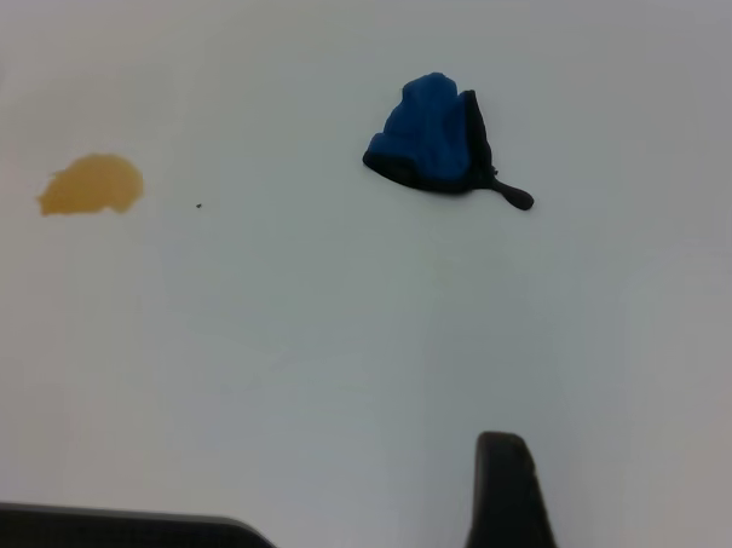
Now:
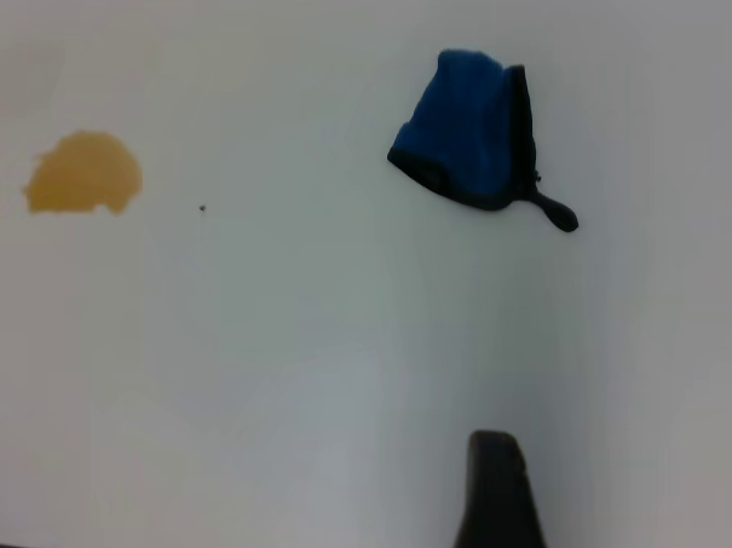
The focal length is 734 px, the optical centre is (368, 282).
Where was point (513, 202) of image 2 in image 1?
[475, 190]
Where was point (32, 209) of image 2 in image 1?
[44, 212]
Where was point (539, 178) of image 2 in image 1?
[496, 172]
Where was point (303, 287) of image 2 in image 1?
[288, 261]
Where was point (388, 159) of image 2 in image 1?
[363, 161]
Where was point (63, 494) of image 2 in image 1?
[48, 446]
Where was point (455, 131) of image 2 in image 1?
[420, 134]
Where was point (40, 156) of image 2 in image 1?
[55, 174]
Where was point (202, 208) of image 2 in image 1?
[198, 206]
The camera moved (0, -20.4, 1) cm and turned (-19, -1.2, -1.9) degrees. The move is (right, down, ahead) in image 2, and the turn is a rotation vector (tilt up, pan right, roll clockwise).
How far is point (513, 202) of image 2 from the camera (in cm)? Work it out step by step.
In image 1: (475, 190)
Lens distortion: small
Without the rotation = (475, 190) rotated by (19, 1.2, 1.9) degrees = (511, -75)
Disparity in y = -75 - 202 = -277 px
Pixels from centre = -75 - 282 = -357 px
Depth = (focal length * move down - pixels from centre * move ahead) / disparity = (734 * (-20.4) - (-357) * 1) / (-277) = (-14973.6 - (-357)) / (-277) = -14616.6 / (-277) = 52.8 cm
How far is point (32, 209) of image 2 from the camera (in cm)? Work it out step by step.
In image 1: (44, 212)
Lens distortion: small
Without the rotation = (44, 212) rotated by (19, 1.2, 1.9) degrees = (39, -62)
Disparity in y = -62 - 209 = -271 px
Pixels from centre = -62 - 282 = -344 px
Depth = (focal length * move down - pixels from centre * move ahead) / disparity = (734 * (-20.4) - (-344) * 1) / (-271) = (-14973.6 - (-344)) / (-271) = -14629.6 / (-271) = 54.0 cm
